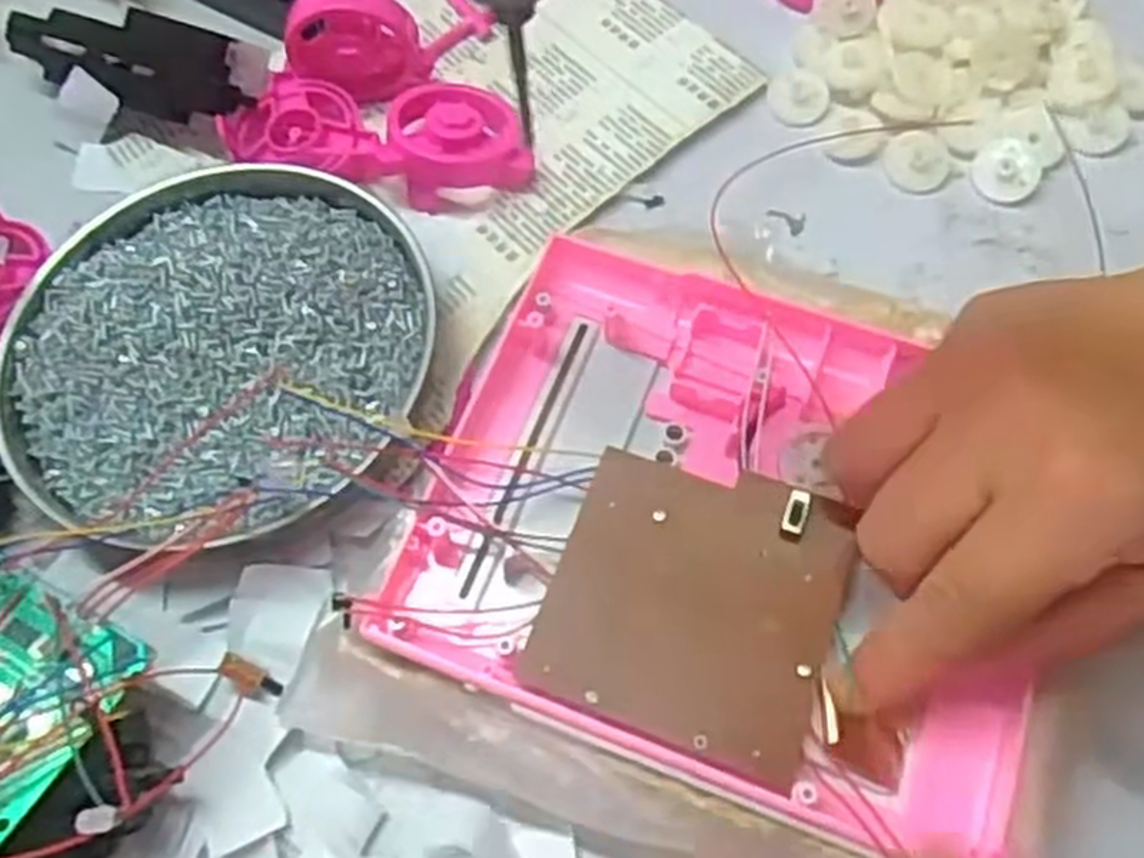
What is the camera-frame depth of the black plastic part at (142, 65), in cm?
40.3
